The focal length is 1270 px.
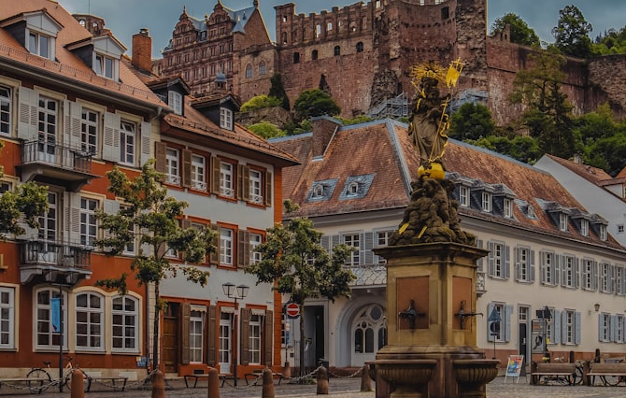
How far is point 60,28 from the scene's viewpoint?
39539 millimetres

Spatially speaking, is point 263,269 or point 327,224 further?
point 327,224

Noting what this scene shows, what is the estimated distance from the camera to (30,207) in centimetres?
3143

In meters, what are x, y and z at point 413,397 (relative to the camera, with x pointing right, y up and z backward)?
(1.59, -3.15, -20.26)

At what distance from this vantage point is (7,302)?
119 feet

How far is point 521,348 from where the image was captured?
186 feet

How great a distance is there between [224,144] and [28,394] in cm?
1549

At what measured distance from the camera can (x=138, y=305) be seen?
136ft

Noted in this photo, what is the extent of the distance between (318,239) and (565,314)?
2022 centimetres

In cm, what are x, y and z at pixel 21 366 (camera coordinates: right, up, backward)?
(-822, -473, -3658)

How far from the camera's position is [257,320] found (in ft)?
154

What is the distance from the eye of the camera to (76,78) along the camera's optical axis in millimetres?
38868

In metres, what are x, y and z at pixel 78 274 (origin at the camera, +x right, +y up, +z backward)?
(-6.89, -2.20, -37.86)

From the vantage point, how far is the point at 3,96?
121ft

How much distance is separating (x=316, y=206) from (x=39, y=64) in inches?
767

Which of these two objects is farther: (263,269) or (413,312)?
(263,269)

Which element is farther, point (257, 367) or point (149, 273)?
point (257, 367)

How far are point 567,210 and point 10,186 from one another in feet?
108

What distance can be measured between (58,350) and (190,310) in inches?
256

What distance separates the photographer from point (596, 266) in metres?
64.1

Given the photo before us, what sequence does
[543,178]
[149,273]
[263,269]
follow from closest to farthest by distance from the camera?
[149,273] → [263,269] → [543,178]

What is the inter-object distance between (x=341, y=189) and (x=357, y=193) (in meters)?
1.16

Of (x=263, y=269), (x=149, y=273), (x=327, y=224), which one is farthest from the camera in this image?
(x=327, y=224)
